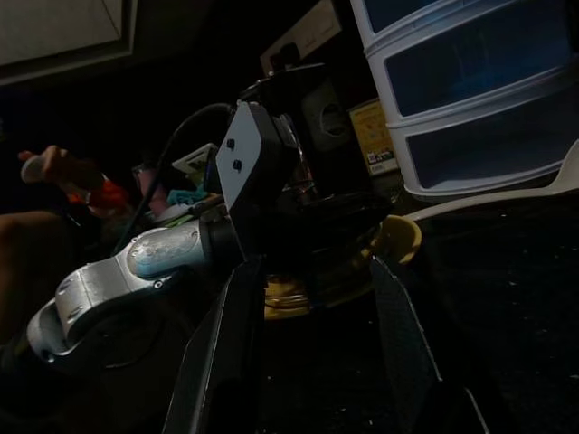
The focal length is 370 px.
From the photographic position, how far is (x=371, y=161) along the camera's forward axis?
0.739 metres

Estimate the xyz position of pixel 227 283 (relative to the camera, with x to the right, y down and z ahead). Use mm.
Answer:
(-15, 19, 91)

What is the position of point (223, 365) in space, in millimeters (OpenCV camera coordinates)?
(-12, 29, 67)

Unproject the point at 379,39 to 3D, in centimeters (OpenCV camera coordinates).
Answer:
(11.1, -20.4, 43.8)

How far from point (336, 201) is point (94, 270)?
0.174 m

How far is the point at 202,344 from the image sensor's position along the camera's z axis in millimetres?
74

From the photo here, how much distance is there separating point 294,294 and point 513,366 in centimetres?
16.2

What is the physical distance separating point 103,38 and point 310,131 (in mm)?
922

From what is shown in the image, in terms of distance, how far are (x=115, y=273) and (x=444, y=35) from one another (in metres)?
0.401

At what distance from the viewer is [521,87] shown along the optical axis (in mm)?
379

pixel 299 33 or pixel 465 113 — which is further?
pixel 299 33

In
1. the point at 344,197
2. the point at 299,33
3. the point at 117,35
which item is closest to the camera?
the point at 344,197

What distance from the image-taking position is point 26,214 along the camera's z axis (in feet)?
2.553

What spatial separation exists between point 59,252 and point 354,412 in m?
0.844

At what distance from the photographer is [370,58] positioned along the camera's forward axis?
471mm

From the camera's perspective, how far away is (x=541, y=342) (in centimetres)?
20.1

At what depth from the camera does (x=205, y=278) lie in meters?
0.247

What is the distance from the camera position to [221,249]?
0.243m

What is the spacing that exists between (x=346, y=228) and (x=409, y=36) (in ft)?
0.902

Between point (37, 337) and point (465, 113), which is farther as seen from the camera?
point (465, 113)

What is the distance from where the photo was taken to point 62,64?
3.911ft

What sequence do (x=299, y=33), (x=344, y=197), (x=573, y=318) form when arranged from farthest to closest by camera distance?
(x=299, y=33) → (x=344, y=197) → (x=573, y=318)

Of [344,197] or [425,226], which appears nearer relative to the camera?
[344,197]
